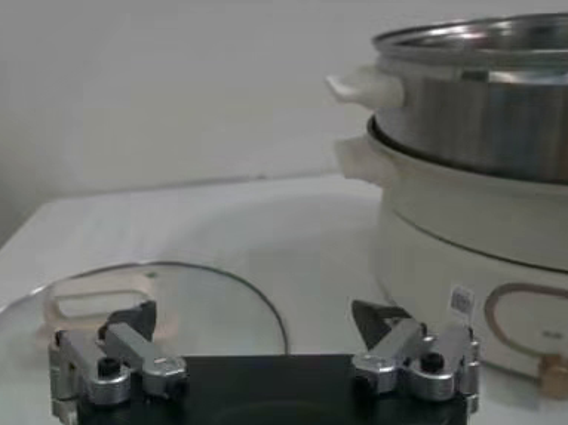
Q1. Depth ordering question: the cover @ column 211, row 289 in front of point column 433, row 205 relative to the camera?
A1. nope

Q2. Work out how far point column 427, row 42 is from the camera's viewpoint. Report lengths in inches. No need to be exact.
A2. about 18 in

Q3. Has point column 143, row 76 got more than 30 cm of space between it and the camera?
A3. yep

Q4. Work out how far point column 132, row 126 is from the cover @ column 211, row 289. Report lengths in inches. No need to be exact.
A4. about 13 in

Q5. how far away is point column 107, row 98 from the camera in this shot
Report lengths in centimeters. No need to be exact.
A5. about 68 cm

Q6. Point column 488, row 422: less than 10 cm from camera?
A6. nope

